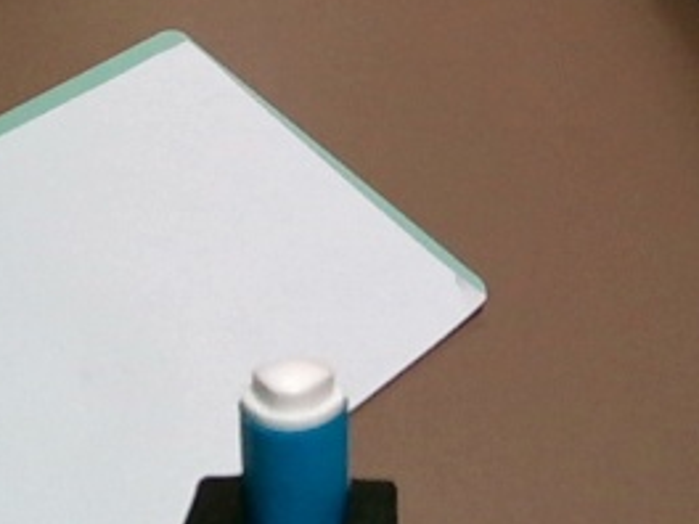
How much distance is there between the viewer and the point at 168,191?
17.92 inches

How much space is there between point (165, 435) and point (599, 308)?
0.601ft

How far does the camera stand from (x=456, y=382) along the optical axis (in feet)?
1.328

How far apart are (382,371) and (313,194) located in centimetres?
9.5

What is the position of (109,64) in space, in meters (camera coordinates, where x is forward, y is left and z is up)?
(0.503, 0.119, 0.098)

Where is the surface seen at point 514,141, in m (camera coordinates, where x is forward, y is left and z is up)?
(0.485, -0.079, 0.058)

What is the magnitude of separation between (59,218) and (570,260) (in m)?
0.221

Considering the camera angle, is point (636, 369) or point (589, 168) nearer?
point (636, 369)

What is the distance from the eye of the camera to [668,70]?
52.2 centimetres

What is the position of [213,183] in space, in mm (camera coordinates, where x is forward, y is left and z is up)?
(458, 61, 35)

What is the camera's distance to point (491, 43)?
0.528m

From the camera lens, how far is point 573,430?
394mm

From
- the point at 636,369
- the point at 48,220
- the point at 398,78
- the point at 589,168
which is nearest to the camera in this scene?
the point at 636,369

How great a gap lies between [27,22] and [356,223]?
0.212 meters

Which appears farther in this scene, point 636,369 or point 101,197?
point 101,197

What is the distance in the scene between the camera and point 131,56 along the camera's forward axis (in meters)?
0.508

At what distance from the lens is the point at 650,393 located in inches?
15.97

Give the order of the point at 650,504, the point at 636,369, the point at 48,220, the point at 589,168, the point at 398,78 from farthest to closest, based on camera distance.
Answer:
the point at 398,78 → the point at 589,168 → the point at 48,220 → the point at 636,369 → the point at 650,504

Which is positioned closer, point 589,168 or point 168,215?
point 168,215

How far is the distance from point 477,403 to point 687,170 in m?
0.168

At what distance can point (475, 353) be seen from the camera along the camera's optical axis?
413 millimetres

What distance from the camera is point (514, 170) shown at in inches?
18.68

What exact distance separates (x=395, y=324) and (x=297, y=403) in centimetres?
26.7
